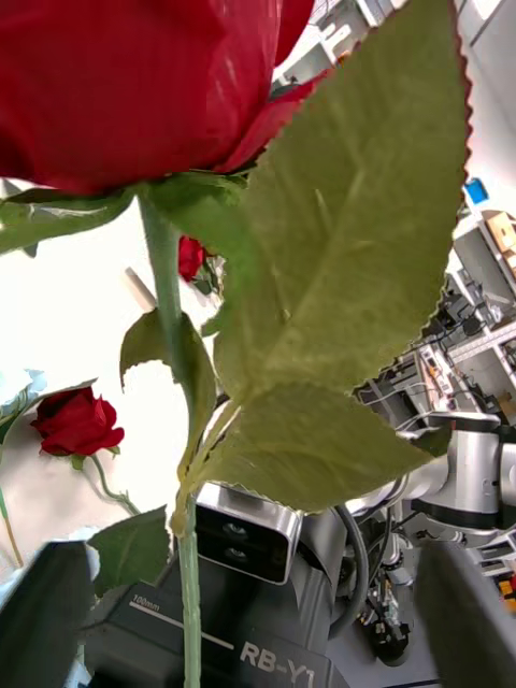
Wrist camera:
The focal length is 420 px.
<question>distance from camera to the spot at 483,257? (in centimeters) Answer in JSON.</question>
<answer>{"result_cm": 398.9}</answer>
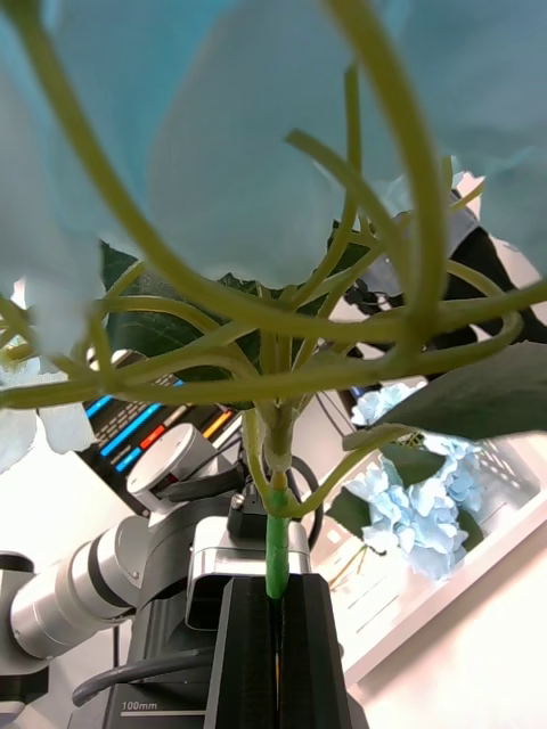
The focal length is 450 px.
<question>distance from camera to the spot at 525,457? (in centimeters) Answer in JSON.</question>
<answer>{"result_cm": 48.0}</answer>
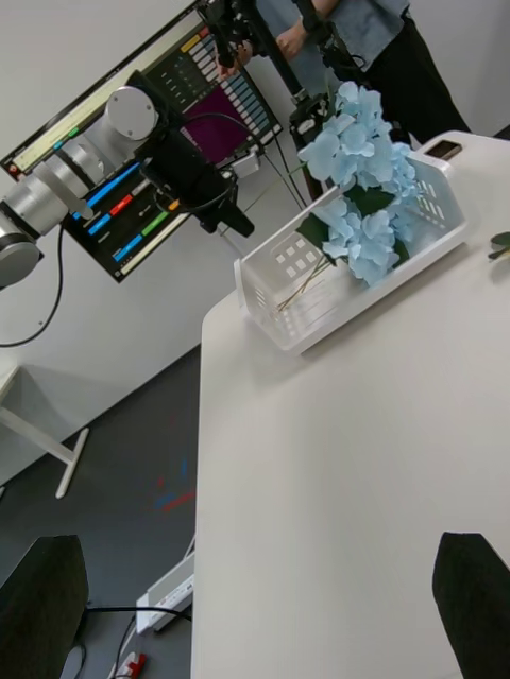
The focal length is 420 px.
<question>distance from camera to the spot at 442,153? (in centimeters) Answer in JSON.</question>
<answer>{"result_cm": 85.0}</answer>
